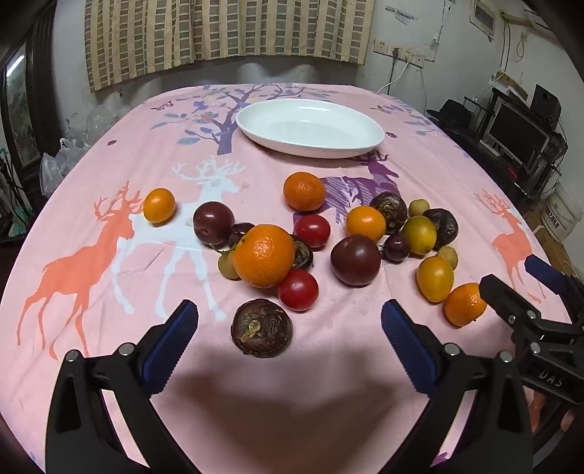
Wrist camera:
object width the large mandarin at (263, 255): 38 millimeters
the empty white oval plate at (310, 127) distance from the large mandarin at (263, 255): 326 millimeters
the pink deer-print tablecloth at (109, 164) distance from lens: 282 millimeters
